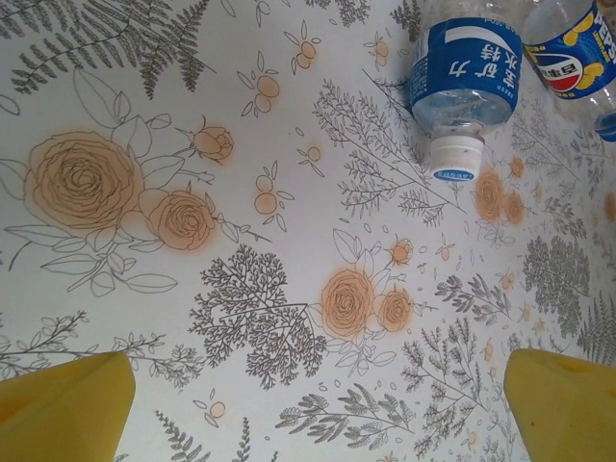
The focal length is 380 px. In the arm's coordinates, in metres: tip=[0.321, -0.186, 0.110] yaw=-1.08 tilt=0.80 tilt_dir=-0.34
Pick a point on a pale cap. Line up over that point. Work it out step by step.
Pale cap: pixel (455, 157)
Going straight down, the gripper lands at: (192, 318)
Offset right in the picture ≈ 0.142 m
Offset up in the picture ≈ 0.084 m
Picture right, in the arm's axes = (cos(yaw), sin(yaw)) = (cos(-1.08), sin(-1.08)) = (0.471, -0.882)
Picture up, in the arm's axes = (-sin(yaw), cos(yaw)) = (0.882, 0.471)
Move = offset right * picture right + offset up * picture up = 0.142 * (0.471, -0.882) + 0.084 * (0.882, 0.471) = (0.141, -0.086) m
Goal = tip + move = (0.321, -0.186) + (0.141, -0.086) = (0.462, -0.272) m
Length of the move = sqrt(0.141^2 + (-0.086)^2) = 0.165 m
Lined up before moving (within 0.02 m)? 0.165 >= 0.02, so no
